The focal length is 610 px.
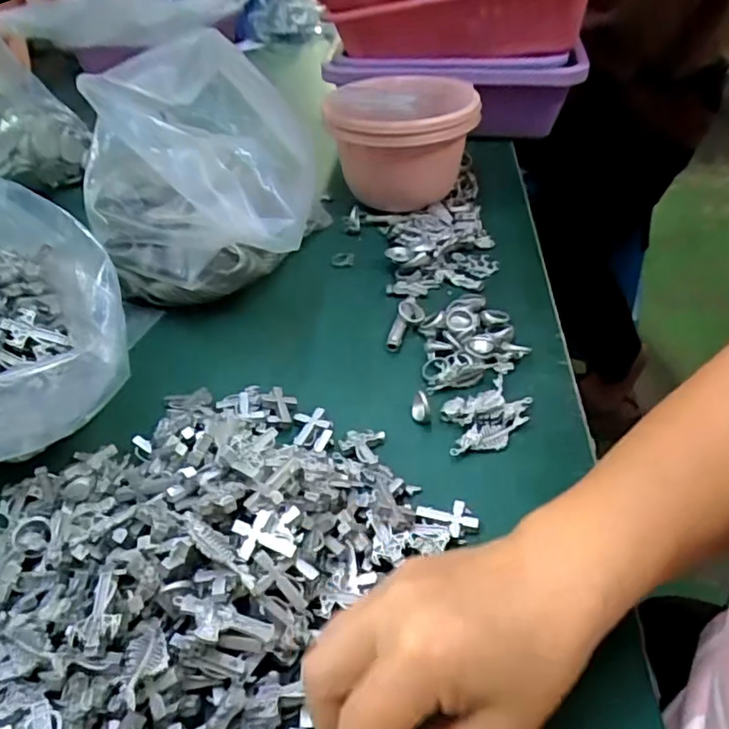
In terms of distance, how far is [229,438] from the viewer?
1.190 feet

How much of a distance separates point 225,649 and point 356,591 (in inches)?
2.74

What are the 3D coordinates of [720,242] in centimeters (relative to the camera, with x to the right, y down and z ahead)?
(98.3, -33.7, 168.3)

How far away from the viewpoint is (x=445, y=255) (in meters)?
0.547

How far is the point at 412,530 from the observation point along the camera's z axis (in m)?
0.344

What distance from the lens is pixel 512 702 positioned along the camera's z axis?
219 millimetres

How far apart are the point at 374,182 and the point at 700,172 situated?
165.8 centimetres

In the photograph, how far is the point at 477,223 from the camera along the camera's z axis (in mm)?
582

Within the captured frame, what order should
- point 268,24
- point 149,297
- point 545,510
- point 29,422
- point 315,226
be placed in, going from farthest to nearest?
1. point 268,24
2. point 315,226
3. point 149,297
4. point 29,422
5. point 545,510

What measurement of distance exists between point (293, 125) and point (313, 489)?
1.034 feet

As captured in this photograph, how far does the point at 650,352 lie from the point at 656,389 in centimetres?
8.7

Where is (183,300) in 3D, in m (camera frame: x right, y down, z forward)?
(-0.149, -0.052, 0.502)

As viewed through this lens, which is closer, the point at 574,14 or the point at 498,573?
the point at 498,573

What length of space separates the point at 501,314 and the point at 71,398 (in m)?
0.314

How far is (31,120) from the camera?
70.1 centimetres

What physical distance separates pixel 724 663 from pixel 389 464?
8.12 inches

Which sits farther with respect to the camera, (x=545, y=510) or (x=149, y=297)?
(x=149, y=297)

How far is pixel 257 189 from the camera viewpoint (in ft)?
1.465

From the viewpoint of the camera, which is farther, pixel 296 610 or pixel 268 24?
pixel 268 24

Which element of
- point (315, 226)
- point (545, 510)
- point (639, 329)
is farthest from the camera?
point (639, 329)

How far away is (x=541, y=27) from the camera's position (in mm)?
627

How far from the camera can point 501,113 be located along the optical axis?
2.242ft

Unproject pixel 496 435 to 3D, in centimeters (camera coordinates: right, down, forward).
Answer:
(8.6, 4.6, 39.5)
